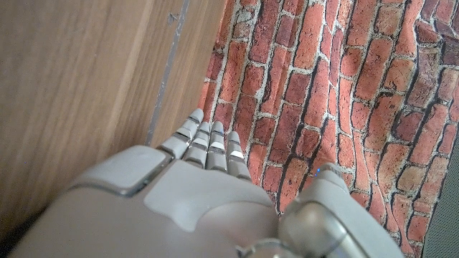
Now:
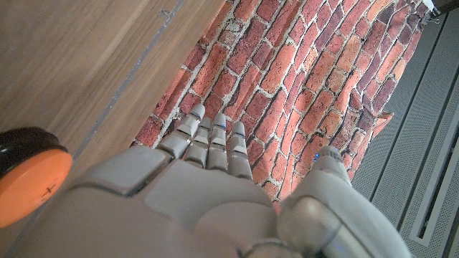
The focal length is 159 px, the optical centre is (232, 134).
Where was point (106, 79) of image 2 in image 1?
[134, 113]
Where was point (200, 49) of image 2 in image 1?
[217, 55]
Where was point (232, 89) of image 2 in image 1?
[262, 81]
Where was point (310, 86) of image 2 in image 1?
[354, 41]
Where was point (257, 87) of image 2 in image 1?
[291, 68]
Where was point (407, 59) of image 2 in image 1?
out of view
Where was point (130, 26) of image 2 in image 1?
[142, 41]
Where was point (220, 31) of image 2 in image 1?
[232, 28]
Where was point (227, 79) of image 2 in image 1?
[254, 74]
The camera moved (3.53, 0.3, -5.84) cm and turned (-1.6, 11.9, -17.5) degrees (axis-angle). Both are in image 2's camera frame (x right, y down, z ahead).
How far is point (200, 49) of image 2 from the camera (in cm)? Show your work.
In image 1: (217, 55)
Lens distortion: small, but non-square pixels can throw off triangulation
Depth ~ 56.4 cm
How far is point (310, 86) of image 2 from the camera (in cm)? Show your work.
In image 1: (354, 41)
Lens distortion: small, but non-square pixels can throw off triangulation
Depth ~ 68.1 cm
